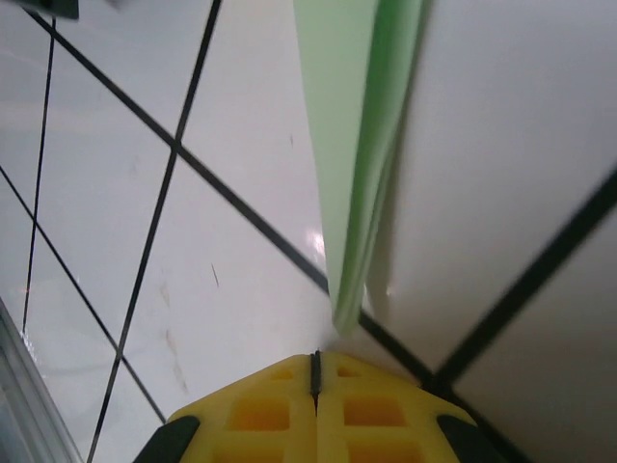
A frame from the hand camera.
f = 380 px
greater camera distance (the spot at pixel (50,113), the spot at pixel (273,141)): the spot at pixel (50,113)
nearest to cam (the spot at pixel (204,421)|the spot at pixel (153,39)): the spot at pixel (204,421)
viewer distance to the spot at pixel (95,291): 17 cm
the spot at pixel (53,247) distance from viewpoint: 20 cm
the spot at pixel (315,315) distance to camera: 10 cm
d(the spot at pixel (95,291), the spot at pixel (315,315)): 12 cm
